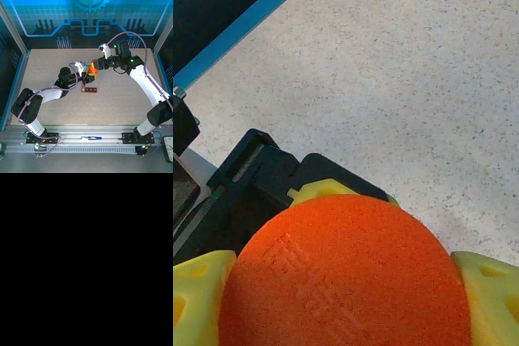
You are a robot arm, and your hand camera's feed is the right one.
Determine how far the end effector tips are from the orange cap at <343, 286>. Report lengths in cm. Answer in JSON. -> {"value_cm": 1.8}
